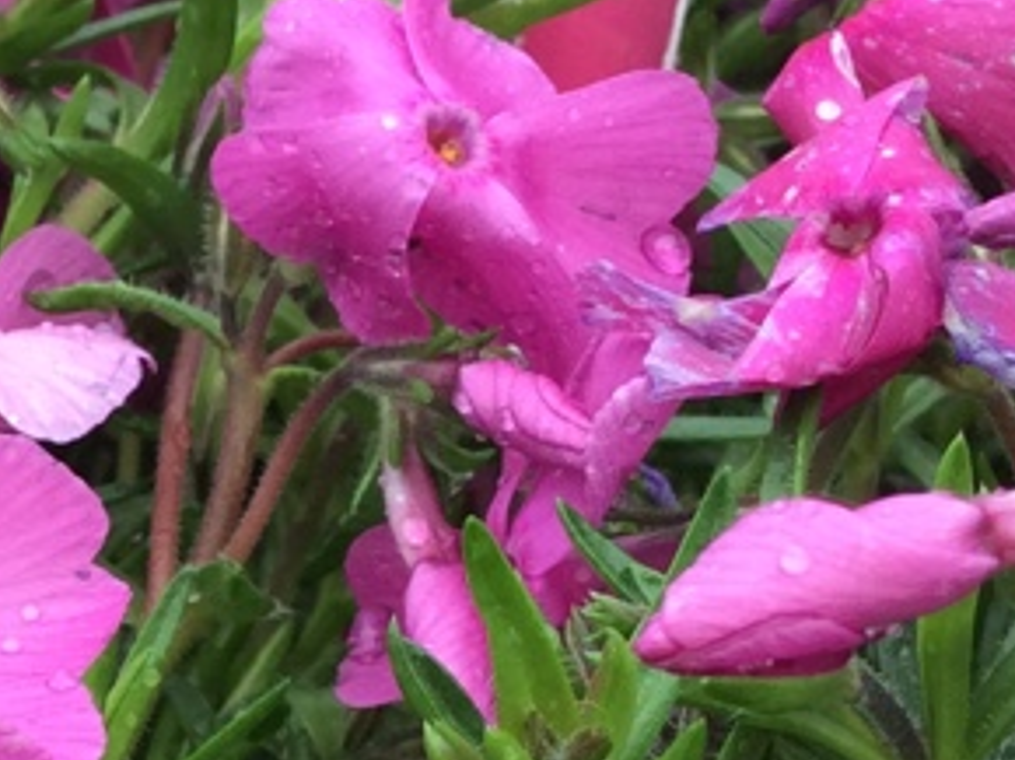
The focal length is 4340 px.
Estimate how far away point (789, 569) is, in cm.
14.2
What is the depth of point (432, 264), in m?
0.17
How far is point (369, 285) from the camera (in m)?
0.17
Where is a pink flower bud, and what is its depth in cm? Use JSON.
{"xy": [817, 583], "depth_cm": 14.2}
